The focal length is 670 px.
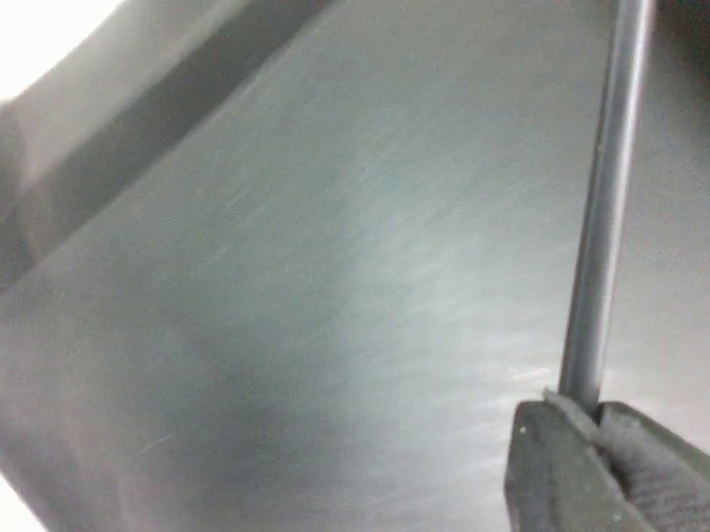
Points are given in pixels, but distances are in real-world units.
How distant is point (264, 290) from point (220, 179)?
1.75 inches

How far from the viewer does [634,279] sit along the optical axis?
262 millimetres

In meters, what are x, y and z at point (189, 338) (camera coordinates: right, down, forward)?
(-0.061, 0.027, 0.244)

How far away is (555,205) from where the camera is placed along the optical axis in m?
0.260

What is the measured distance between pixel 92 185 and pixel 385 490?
156mm

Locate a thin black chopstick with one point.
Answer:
[602, 221]

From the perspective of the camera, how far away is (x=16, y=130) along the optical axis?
24.4cm

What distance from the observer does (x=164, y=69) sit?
0.817ft

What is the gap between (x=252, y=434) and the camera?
24.3 cm

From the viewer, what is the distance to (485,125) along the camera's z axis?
25.8cm

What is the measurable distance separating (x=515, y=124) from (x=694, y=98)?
0.069 m

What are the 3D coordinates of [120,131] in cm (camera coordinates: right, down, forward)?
(-8.7, -5.0, 24.7)

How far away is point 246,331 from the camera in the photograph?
24.7 centimetres

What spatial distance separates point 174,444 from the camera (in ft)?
0.787

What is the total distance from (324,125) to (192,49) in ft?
0.184
